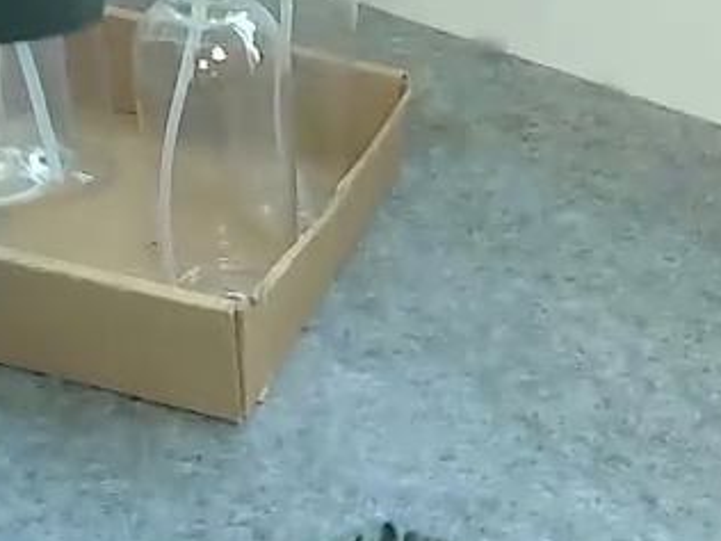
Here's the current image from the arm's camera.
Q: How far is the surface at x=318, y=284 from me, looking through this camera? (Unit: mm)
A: Roughly 323 millimetres from the viewpoint.
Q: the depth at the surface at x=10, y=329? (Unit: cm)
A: It's roughly 29.2 centimetres from the lens.
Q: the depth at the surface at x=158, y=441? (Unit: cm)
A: Approximately 28.2 centimetres.
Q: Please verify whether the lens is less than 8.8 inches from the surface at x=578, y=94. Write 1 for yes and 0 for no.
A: 0
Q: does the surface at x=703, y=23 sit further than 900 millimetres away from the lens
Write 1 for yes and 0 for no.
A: 0
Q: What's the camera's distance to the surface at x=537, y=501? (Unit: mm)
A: The surface at x=537, y=501 sits about 268 millimetres away.
